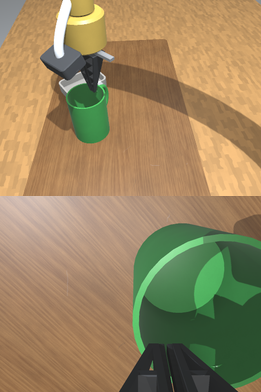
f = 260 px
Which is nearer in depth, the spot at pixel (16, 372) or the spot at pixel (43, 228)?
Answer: The spot at pixel (43, 228)
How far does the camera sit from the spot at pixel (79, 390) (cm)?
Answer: 26.5 centimeters
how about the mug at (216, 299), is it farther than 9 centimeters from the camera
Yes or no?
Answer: Yes
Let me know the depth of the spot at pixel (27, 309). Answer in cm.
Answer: 24.0 centimeters
